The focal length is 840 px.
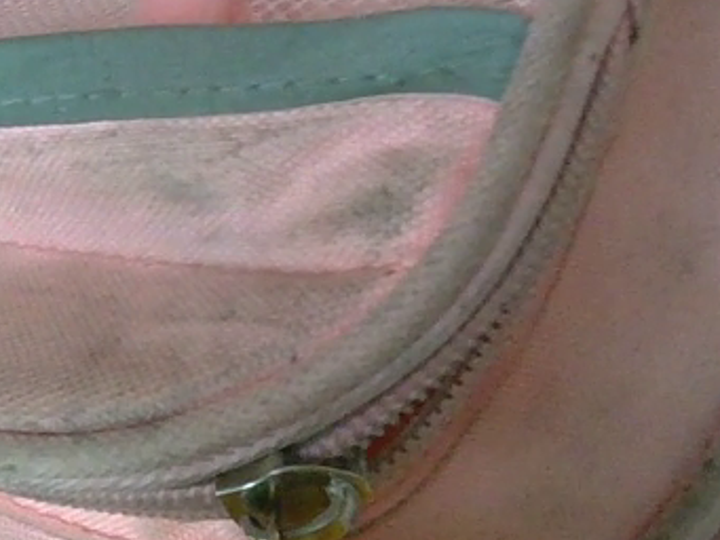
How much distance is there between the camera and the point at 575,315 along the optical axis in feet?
0.321

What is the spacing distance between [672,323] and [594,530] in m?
0.025

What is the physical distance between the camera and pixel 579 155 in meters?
0.094

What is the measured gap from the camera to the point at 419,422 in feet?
0.291

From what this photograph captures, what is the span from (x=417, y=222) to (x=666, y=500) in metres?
0.042

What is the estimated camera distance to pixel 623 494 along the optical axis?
0.096 meters

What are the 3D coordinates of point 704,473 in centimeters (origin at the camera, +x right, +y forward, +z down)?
(3.8, 9.6, 2.3)

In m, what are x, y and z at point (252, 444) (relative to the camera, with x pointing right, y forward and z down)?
(-0.011, 0.081, 0.017)

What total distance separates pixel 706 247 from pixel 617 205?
0.011 meters

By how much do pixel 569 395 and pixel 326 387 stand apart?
0.101 feet

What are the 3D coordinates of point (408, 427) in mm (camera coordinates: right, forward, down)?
(5, 88, 17)

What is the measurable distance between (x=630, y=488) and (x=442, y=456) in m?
0.021

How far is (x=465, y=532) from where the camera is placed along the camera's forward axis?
94 millimetres

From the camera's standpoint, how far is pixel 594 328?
98 millimetres

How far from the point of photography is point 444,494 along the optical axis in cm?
9.5

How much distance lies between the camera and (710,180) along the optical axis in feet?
0.326

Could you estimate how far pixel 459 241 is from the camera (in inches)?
3.32
